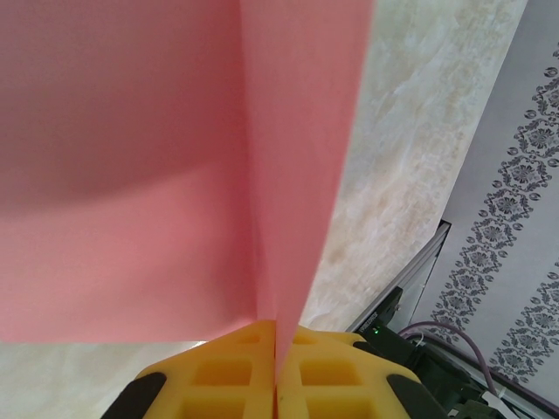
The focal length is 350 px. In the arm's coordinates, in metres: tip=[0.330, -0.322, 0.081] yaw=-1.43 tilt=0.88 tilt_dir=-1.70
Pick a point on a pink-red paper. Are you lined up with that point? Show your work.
Pink-red paper: pixel (131, 175)
Where the gripper would land, going straight down: (145, 235)
Offset right in the image ≈ 0.002 m
Offset up in the image ≈ 0.025 m
Image right, in the arm's axes = (cos(yaw), sin(yaw)) = (cos(-1.43), sin(-1.43)) = (0.140, -0.990)
Image up, in the arm's axes = (-sin(yaw), cos(yaw)) = (0.990, 0.140)
Move = offset right · image right + offset up · image up = 0.002 · (0.140, -0.990) + 0.025 · (0.990, 0.140) = (0.025, 0.002) m
New position = tip + move = (0.330, -0.322) + (0.025, 0.002) = (0.355, -0.320) m
Length of the move = √(0.025² + 0.002²) = 0.025 m
Lined up (within 0.02 m)? 0.025 ≥ 0.02, so no
